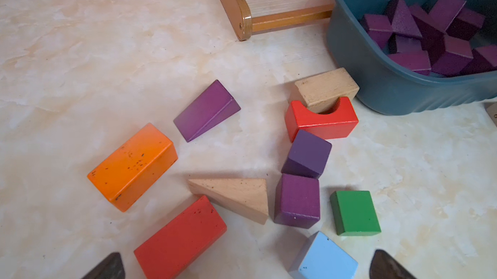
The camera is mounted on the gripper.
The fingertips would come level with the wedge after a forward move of 6 inches.
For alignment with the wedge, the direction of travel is left.
